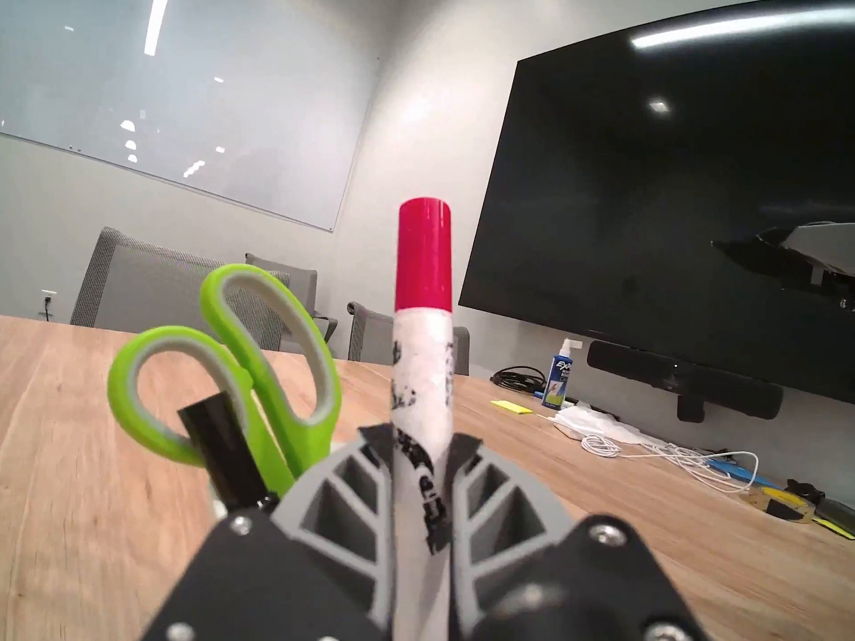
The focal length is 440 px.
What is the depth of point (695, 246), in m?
0.985
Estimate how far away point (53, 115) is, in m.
1.761
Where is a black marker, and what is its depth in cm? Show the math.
Pixel: (222, 451)
Edges: (206, 469), (249, 449)
Span in the image = sqrt((249 - 206)^2 + (469 - 449)^2) = 47 px
Actual span ≈ 1.4 cm
Distance = focal length * actual span / span in the image = 440 * 1.4 / 47 = 13.1 cm
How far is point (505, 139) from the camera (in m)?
1.529
